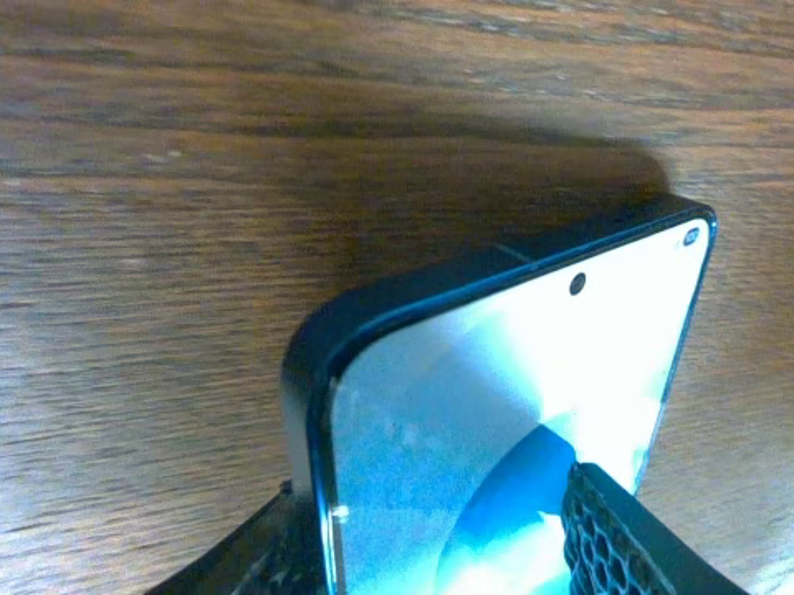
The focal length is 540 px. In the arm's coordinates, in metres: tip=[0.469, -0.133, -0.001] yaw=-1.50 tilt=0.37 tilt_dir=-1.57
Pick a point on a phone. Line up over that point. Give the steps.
Phone: at (477, 374)
Where the gripper would land: (460, 488)
Error right in the image: about 0.000 m
Error up in the image: about 0.029 m
Image right, in the arm's axes = (cos(yaw), sin(yaw)) = (cos(-1.50), sin(-1.50)) = (0.071, -0.997)
Image up, in the arm's axes = (-sin(yaw), cos(yaw)) = (0.997, 0.071)
Move = error right * image right + error up * image up = 0.000 * (0.071, -0.997) + 0.029 * (0.997, 0.071) = (0.029, 0.002) m
Goal = tip + move = (0.469, -0.133) + (0.029, 0.002) = (0.498, -0.131) m
Distance to move = sqrt(0.029^2 + 0.002^2) = 0.029 m
Lined up before moving (within 0.02 m)? 0.029 >= 0.02, so no
